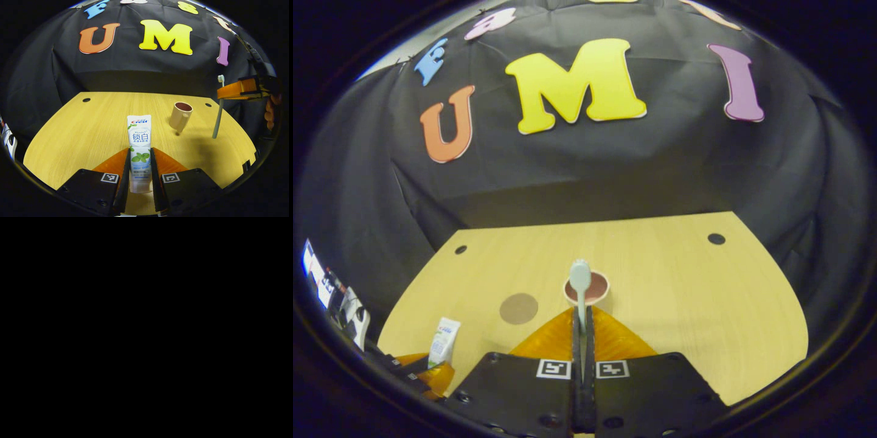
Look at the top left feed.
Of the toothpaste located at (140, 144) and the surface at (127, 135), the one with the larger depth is the surface at (127, 135).
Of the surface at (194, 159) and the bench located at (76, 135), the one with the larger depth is the bench located at (76, 135).
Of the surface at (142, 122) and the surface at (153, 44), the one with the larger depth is the surface at (153, 44).
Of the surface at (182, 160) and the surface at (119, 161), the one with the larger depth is the surface at (182, 160).
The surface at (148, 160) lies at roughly 114 millimeters from the camera.
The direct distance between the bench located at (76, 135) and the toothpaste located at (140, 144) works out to 254 millimeters.
